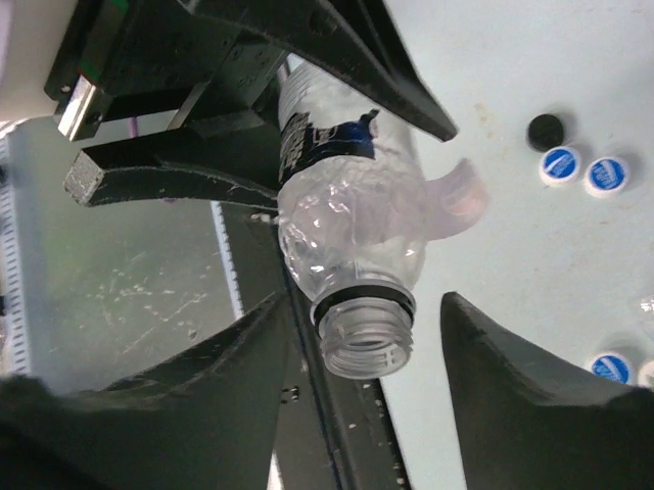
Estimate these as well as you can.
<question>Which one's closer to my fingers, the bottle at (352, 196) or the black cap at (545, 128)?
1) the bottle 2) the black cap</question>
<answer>1</answer>
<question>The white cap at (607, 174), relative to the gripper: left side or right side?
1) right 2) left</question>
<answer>1</answer>
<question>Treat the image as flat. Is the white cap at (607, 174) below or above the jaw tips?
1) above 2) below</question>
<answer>1</answer>
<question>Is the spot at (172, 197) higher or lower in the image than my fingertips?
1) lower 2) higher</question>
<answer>2</answer>
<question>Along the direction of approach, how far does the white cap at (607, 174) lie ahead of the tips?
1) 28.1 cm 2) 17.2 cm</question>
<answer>2</answer>
